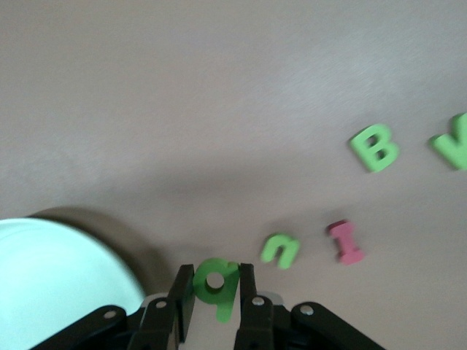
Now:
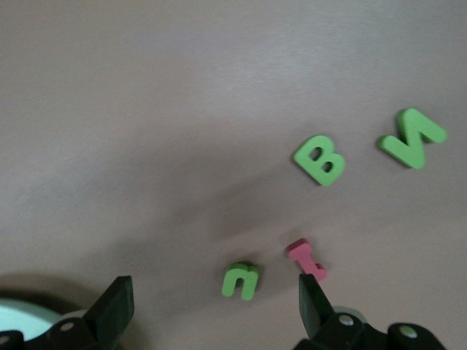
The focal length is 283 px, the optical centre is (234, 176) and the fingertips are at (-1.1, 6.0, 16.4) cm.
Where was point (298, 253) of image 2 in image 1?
[339, 232]
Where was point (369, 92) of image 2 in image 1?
[430, 93]
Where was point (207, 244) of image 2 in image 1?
[256, 209]
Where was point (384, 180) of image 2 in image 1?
[432, 176]
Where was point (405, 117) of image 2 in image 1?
[461, 119]
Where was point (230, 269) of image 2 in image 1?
[273, 236]
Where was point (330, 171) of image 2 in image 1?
[383, 159]
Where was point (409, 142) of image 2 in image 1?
[462, 143]
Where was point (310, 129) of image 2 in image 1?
[370, 118]
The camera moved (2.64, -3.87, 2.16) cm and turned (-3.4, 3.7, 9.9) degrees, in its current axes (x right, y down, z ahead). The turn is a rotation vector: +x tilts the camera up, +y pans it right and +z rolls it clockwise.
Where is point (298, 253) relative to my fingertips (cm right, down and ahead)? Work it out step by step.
Match in image 1: (339, 232)
Lens distortion: small
Corrected for the turn = (339, 232) rotated by (3.4, -3.7, -9.9) degrees = (324, 197)
Parallax in y = 197 - 253 = -56 px
Pixels from centre = 197 - 176 = 21 px
Depth = (focal length * move down - pixels from centre * move ahead) / parallax = (283 * (-3.87) - 21 * 2.16) / (-56) = (-1095.21 - 45.36) / (-56) = -1140.57 / (-56) = 20.4 cm
Right of the camera = (x - centre x) * depth / focal length = (298 - 234) * 20.4 / 283 = 4.6 cm
Down from the camera = (y - centre y) * depth / focal length = (253 - 176) * 20.4 / 283 = 5.6 cm
Offset = (right, down, depth) - fingertips = (4.6, 5.6, 20.4) - (-1.1, 6.0, 16.4) = (5.7, -0.4, 4.0) cm
Between the fingers? no
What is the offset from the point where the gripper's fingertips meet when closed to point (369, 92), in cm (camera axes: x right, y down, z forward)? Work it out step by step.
Match in image 1: (430, 93)
Lens distortion: small
Corrected for the turn = (430, 93) rotated by (3.4, -3.7, -9.9) degrees = (390, 48)
Parallax in y = 48 - 92 = -44 px
Pixels from centre = 48 - 176 = -128 px
Depth = (focal length * move down - pixels from centre * move ahead) / parallax = (283 * (-3.87) - (-128) * 2.16) / (-44) = (-1095.21 - (-276.48)) / (-44) = -818.73 / (-44) = 18.6 cm
Right of the camera = (x - centre x) * depth / focal length = (369 - 234) * 18.6 / 283 = 8.9 cm
Down from the camera = (y - centre y) * depth / focal length = (92 - 176) * 18.6 / 283 = -5.5 cm
Offset = (right, down, depth) - fingertips = (8.9, -5.5, 18.6) - (-1.1, 6.0, 16.4) = (10.0, -11.5, 2.2) cm
Between the fingers? no
